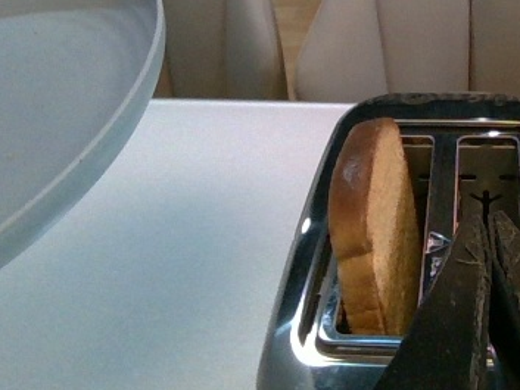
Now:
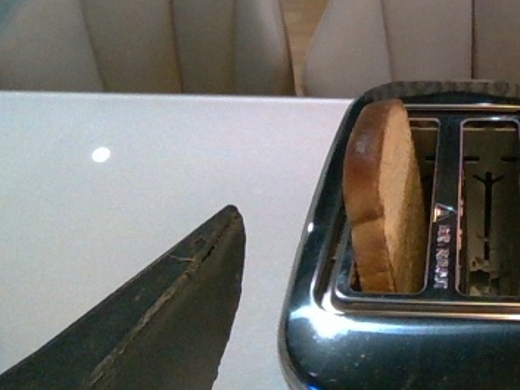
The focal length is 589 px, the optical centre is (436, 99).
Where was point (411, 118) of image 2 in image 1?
[404, 135]
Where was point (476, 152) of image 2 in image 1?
[473, 170]
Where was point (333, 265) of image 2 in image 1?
[318, 301]
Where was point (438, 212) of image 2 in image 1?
[431, 242]
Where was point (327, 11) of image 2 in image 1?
[320, 11]
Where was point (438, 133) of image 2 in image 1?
[432, 151]
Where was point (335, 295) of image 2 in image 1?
[319, 336]
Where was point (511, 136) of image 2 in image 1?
[510, 153]
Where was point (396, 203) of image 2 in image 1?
[387, 233]
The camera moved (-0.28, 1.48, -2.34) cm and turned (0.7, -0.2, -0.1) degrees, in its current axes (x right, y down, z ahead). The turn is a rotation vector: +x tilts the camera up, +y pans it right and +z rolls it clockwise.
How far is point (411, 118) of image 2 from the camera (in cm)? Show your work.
Same point in image 1: (404, 135)
Lens distortion: small
With the camera's turn undone = (404, 135) rotated by (-0.7, 0.2, 0.1) degrees = (406, 142)
Parallax in y = 142 - 118 = 24 px
Pixels from centre = 142 - 99 = 43 px
Depth = (focal length * move down - pixels from centre * move ahead) / parallax = (589 * 1.48 - 43 * (-2.34)) / 24 = (871.72 - (-100.62)) / 24 = 972.34 / 24 = 40.5 cm
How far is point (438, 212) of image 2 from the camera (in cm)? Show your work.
Same point in image 1: (431, 242)
Lens distortion: small
With the camera's turn undone = (431, 242) rotated by (-0.7, 0.2, 0.1) degrees = (433, 250)
Parallax in y = 250 - 212 = 38 px
Pixels from centre = 250 - 99 = 151 px
Depth = (focal length * move down - pixels from centre * move ahead) / parallax = (589 * 1.48 - 151 * (-2.34)) / 38 = (871.72 - (-353.34)) / 38 = 1225.06 / 38 = 32.2 cm
